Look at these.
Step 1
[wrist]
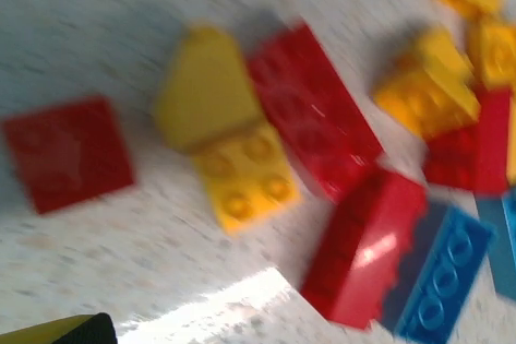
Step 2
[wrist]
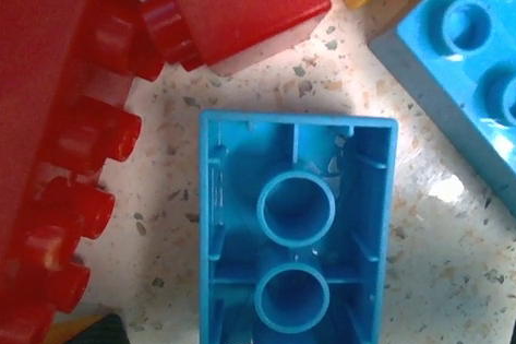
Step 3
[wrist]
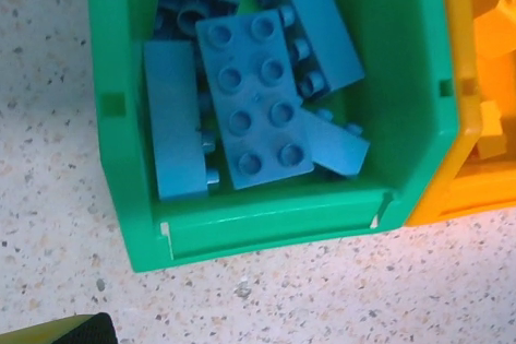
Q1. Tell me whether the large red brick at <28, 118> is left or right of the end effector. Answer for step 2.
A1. left

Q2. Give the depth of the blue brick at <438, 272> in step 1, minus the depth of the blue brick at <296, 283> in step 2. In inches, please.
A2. 4.2 in

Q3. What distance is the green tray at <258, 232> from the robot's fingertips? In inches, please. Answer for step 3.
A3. 3.3 in

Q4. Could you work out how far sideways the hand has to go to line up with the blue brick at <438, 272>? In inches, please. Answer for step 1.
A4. right by 2.1 in

